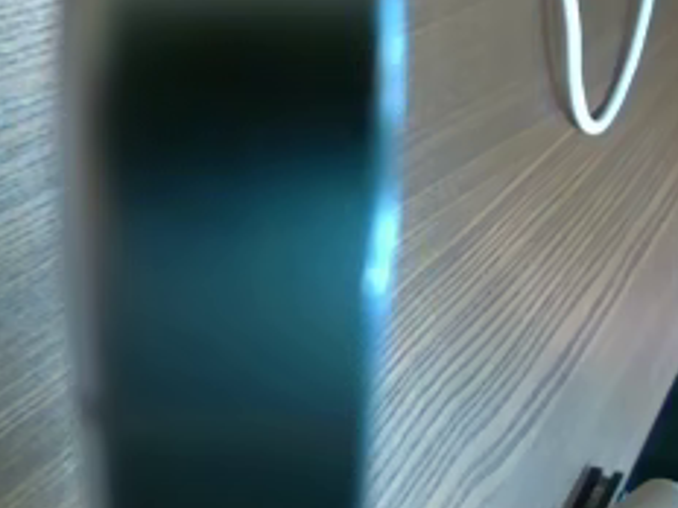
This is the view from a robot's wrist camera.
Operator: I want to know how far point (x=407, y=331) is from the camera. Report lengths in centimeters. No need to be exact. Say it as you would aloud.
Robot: thirty-eight centimetres
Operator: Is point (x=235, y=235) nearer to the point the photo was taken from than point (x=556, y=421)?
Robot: yes
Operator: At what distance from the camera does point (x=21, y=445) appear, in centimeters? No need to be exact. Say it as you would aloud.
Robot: twenty-two centimetres
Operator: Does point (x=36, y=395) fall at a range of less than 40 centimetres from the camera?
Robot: yes
